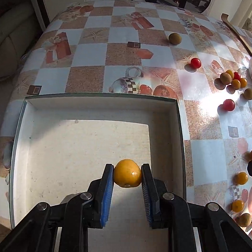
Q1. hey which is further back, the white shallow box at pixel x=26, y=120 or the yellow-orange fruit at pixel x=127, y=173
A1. white shallow box

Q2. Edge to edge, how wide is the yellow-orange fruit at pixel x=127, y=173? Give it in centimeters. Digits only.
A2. 2.2

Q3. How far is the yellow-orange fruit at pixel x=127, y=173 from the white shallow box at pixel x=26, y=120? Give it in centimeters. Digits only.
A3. 16.5

